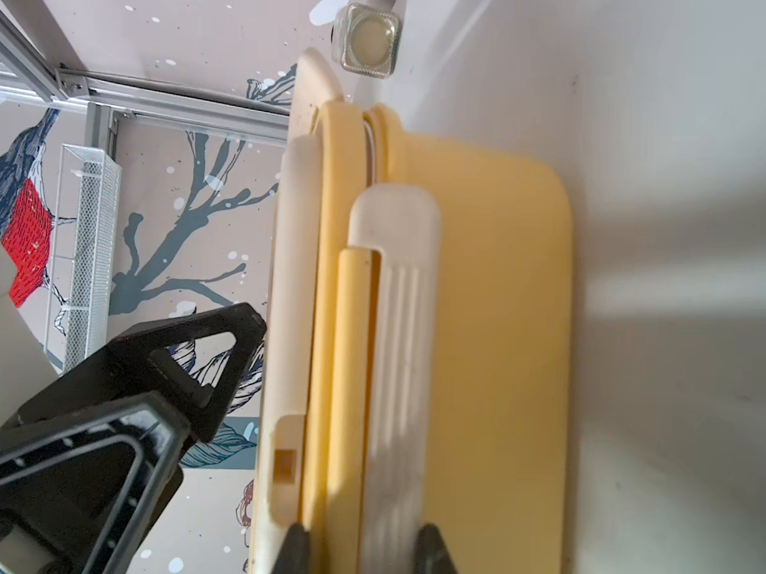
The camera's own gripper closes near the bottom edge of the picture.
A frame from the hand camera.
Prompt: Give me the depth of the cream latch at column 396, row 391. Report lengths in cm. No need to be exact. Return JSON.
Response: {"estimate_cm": 8}

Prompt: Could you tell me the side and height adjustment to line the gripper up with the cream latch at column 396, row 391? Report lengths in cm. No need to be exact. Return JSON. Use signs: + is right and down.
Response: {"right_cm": 1, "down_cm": -4}

